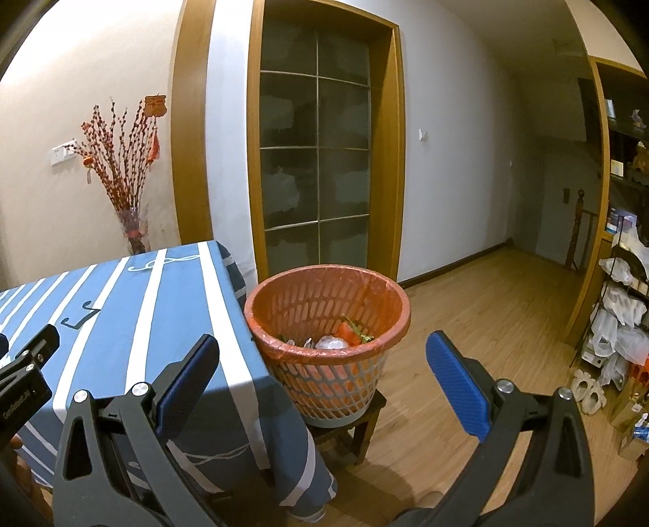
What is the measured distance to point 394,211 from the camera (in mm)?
1648

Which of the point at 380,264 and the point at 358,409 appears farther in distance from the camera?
the point at 380,264

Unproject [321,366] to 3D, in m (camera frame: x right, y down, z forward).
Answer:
(-0.004, 0.141, 0.322)

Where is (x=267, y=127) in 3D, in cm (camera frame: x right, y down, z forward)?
(-33.7, -81.2, 131.8)

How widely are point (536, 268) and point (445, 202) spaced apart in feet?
5.798

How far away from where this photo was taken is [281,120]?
1.339 m

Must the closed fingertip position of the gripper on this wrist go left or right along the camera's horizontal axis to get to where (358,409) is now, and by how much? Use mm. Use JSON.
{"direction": "right", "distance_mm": 67}

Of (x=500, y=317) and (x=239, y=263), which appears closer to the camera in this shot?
(x=239, y=263)

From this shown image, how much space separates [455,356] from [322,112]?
5.593 feet

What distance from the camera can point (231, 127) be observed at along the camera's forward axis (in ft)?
3.191

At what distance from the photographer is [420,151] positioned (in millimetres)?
1599

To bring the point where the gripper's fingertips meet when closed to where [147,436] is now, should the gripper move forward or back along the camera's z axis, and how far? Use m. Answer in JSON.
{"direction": "back", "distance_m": 0.085}

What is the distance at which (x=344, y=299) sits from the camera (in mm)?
556

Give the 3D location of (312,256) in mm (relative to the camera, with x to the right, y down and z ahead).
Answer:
(-83, -54, 1783)

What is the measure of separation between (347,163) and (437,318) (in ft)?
4.109

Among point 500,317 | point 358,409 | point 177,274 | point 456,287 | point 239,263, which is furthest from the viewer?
point 456,287

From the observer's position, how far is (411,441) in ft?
2.523

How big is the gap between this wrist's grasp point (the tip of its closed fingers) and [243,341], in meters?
0.213

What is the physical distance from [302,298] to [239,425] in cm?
32.6

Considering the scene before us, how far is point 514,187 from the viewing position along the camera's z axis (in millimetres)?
2689

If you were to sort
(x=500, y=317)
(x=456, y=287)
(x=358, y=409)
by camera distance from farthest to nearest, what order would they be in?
(x=456, y=287)
(x=500, y=317)
(x=358, y=409)

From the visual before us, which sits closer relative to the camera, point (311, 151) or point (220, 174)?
point (220, 174)

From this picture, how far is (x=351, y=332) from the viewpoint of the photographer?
51.5 cm

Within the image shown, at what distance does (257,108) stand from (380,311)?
3.450ft

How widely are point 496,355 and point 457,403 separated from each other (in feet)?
5.038

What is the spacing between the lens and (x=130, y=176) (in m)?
0.596

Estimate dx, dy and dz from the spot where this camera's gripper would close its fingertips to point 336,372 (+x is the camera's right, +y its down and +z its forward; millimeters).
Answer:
(17, 118, 203)
